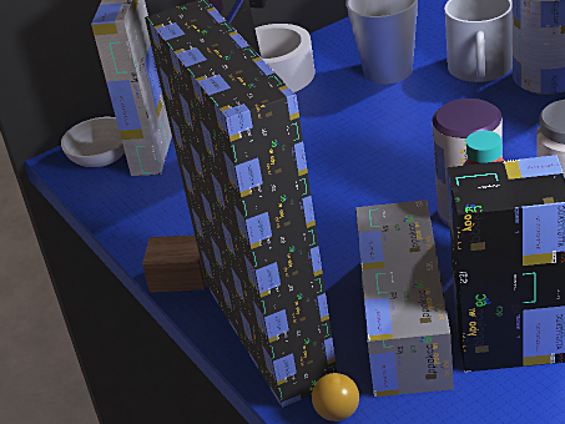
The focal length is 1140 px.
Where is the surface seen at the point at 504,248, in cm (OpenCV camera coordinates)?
(17.7, 2.9, 91.1)

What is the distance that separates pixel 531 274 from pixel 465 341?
8.7cm

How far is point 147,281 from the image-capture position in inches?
44.46

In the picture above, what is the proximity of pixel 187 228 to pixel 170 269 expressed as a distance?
10.4 cm

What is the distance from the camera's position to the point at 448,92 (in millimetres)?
1357

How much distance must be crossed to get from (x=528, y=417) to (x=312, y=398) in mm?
180

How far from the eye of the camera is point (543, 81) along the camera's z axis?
1308 mm

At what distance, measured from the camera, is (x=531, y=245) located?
0.909 m

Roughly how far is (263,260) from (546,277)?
0.765 feet

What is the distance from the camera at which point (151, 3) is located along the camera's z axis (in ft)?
4.464

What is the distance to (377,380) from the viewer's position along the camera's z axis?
0.975 m

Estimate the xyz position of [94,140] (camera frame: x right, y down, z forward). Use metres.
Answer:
(-0.226, -0.086, 1.364)

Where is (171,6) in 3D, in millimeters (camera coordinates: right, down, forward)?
(-135, -249, 1379)

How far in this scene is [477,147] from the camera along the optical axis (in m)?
0.974

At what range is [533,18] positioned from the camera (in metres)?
1.265

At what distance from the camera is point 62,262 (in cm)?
146.3
